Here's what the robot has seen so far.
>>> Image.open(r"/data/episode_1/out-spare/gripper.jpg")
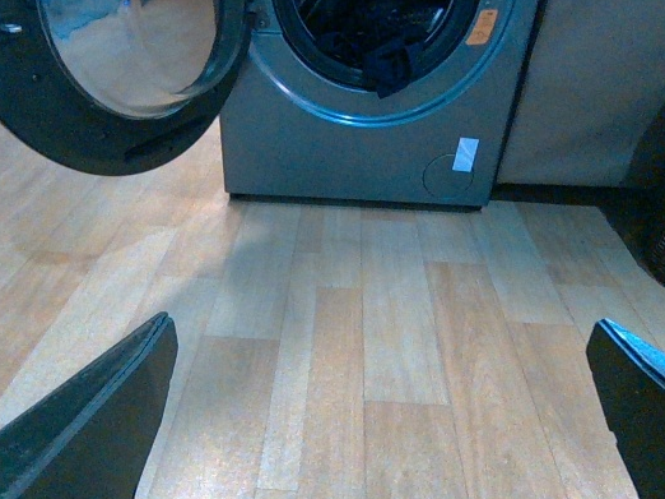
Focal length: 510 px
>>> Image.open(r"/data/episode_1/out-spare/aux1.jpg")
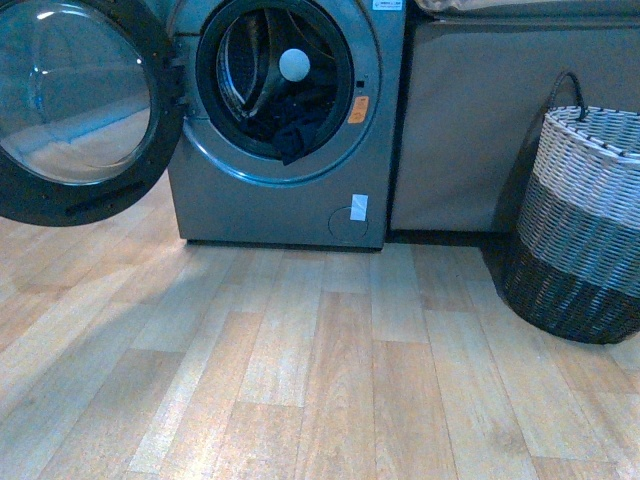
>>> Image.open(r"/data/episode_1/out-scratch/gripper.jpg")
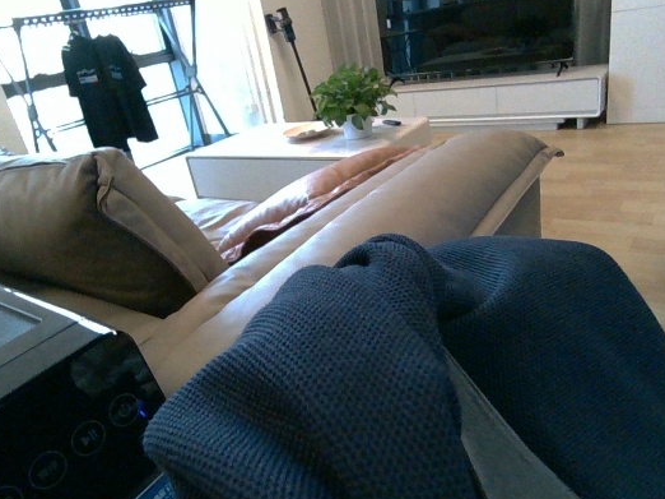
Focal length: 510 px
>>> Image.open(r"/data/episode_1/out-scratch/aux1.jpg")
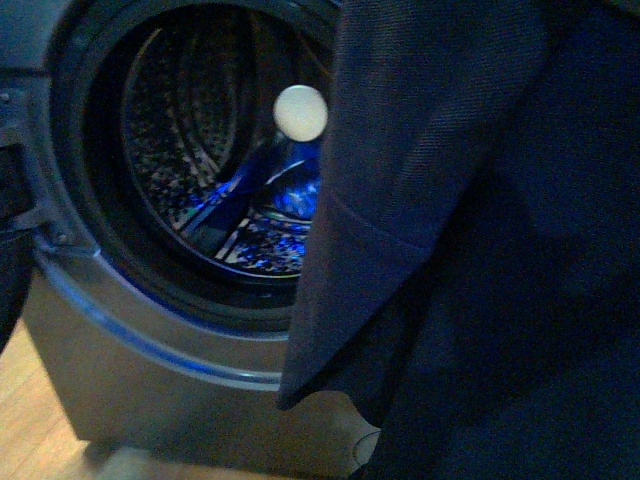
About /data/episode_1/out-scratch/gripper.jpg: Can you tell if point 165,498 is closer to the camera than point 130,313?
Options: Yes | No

Yes

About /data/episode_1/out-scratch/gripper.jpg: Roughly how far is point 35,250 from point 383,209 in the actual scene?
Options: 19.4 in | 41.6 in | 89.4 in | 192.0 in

19.4 in

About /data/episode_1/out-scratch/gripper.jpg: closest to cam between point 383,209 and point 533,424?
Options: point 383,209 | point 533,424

point 533,424

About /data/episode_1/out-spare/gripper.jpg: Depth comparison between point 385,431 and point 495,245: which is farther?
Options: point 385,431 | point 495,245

point 495,245

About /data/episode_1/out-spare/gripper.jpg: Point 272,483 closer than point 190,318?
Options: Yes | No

Yes

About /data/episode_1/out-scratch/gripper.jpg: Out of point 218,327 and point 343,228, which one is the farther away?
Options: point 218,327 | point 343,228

point 343,228

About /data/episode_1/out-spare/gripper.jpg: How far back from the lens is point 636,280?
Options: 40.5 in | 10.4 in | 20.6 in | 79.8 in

40.5 in

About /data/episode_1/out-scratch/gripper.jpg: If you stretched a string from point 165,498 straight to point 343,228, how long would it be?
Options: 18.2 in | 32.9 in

18.2 in

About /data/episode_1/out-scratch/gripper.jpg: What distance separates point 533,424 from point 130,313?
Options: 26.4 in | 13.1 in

26.4 in

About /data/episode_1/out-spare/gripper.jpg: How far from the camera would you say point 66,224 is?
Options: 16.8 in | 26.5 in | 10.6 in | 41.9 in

41.9 in

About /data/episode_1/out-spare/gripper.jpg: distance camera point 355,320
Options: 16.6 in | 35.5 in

35.5 in

